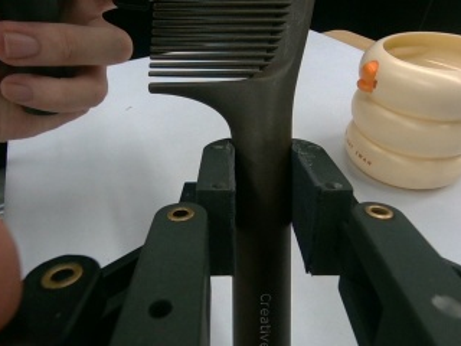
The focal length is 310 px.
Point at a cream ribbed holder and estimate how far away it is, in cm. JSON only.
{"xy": [437, 81], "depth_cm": 19.5}
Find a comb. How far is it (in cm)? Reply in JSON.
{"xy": [226, 49], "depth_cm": 9.9}
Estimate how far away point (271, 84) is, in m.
0.097
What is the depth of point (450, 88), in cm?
19.4
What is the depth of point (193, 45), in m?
0.100
